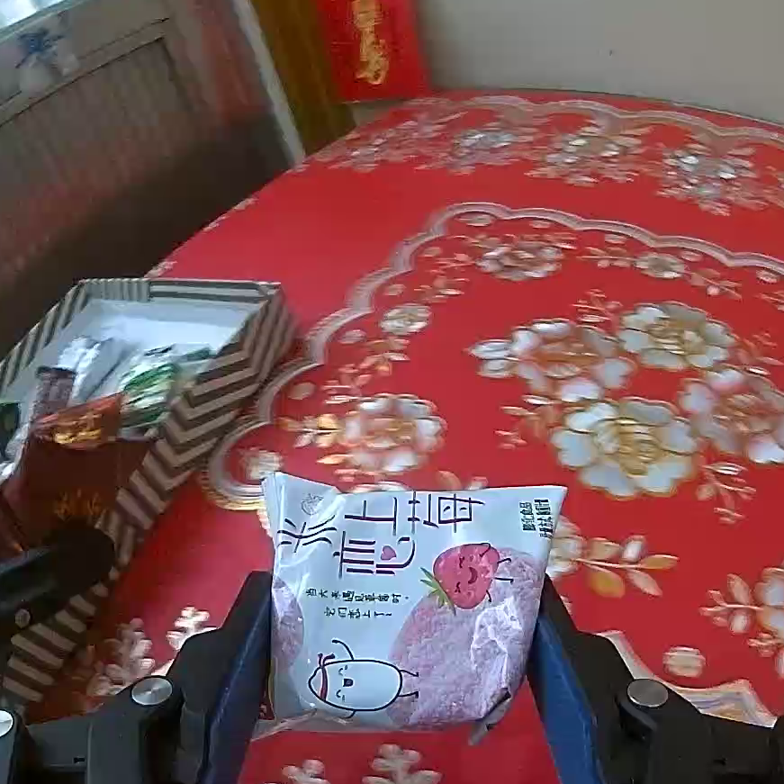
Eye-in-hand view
Along the camera's viewing axis, the box at [246, 364] is 276 mm out.
Edge to edge, the white-pink packet spans 52 mm.
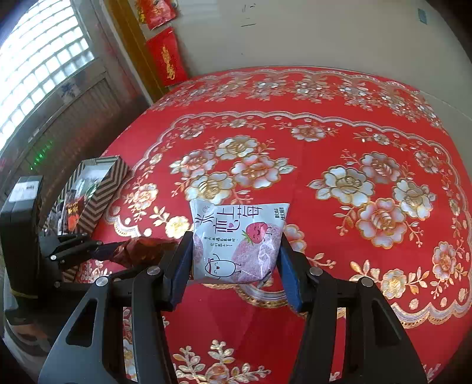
Along the camera's viewing axis, the red packet at [162, 45] is 513 mm out.
